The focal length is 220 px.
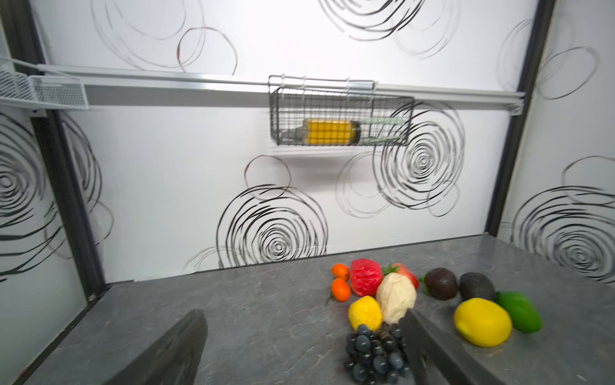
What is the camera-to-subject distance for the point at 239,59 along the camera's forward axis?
49.2cm

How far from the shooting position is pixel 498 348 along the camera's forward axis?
0.35 metres

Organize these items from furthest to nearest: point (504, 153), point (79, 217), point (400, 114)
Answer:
point (504, 153), point (400, 114), point (79, 217)

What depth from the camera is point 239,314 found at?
41.3 centimetres

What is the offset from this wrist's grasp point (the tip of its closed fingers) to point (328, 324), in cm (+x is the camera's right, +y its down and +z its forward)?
(4.2, 17.2, 29.7)

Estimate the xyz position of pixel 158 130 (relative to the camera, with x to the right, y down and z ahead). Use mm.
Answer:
(-344, -139, 501)

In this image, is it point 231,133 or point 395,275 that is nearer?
point 395,275

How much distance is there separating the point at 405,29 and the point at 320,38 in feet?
0.77

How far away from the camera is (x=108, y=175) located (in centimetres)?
49.9

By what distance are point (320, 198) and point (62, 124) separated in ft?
1.93

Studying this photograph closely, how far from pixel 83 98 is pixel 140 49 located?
0.14 metres

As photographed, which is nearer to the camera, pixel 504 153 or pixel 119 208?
pixel 119 208

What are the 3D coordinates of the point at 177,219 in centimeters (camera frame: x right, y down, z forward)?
(-32.9, 6.0, 55.1)

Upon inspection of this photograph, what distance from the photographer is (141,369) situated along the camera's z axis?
6.2 cm

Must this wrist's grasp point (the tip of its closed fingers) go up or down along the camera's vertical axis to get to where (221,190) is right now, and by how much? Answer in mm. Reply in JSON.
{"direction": "up", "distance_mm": 61}

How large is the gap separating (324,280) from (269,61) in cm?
50.0

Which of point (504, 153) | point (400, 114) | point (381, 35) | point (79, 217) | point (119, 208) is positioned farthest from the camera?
point (504, 153)

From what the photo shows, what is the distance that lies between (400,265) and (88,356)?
0.58 m

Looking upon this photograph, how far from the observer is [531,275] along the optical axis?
1.748ft

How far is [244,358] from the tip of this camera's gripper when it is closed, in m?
0.32

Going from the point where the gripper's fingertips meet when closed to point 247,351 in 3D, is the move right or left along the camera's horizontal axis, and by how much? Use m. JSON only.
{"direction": "left", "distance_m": 0.094}

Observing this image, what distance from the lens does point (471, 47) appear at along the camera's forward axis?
611 mm

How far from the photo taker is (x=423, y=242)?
71.9cm

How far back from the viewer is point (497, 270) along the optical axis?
1.797 feet

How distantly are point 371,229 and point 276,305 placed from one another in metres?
0.38

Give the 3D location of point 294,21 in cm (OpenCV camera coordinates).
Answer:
(-2.6, -37.6, 49.8)

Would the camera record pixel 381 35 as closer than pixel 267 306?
No
